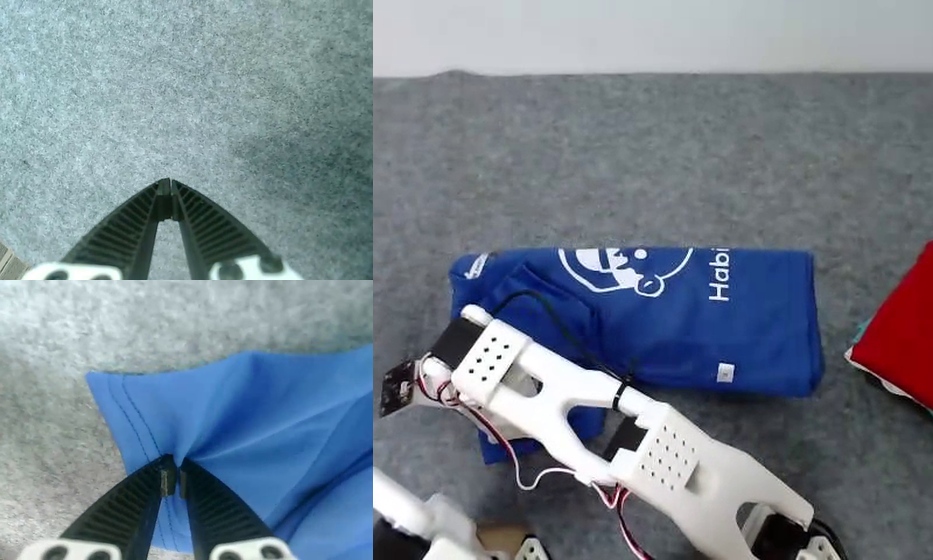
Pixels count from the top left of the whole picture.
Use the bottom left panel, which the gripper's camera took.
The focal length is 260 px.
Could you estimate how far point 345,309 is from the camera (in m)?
0.07

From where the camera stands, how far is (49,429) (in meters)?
0.11

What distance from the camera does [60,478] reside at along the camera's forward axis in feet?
0.44

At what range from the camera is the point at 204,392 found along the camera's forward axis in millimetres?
90

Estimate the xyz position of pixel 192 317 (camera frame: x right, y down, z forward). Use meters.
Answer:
(0.000, -0.030, 0.077)

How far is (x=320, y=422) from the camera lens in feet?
0.31

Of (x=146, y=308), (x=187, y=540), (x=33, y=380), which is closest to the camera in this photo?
(x=146, y=308)

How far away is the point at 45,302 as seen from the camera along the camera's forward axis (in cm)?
8.0

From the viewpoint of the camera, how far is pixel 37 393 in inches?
4.03

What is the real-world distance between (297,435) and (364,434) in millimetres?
23

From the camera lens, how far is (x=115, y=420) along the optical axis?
0.11m

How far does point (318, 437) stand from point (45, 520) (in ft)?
0.52

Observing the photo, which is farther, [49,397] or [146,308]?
[49,397]

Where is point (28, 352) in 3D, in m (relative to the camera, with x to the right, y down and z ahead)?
(-0.057, -0.024, 0.092)

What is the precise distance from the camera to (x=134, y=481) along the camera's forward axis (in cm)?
10.5

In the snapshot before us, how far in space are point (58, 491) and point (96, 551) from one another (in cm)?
8.4

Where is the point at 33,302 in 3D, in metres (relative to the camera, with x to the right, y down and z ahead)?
(-0.049, -0.036, 0.081)

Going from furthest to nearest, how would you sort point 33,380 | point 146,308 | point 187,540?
point 187,540
point 33,380
point 146,308

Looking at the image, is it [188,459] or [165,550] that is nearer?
[188,459]

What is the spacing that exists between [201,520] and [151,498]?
0.87 inches

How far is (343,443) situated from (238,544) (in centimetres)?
5.7
